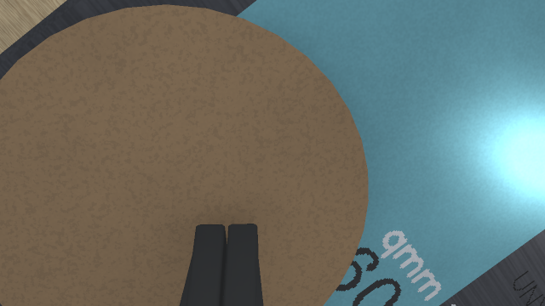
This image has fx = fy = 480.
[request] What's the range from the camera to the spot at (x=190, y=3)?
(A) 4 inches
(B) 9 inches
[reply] A
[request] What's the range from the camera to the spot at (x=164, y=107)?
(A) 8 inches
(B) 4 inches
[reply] B
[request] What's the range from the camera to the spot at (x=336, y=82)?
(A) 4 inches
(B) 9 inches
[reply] A
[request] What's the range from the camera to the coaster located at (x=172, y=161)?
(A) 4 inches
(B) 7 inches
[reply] A
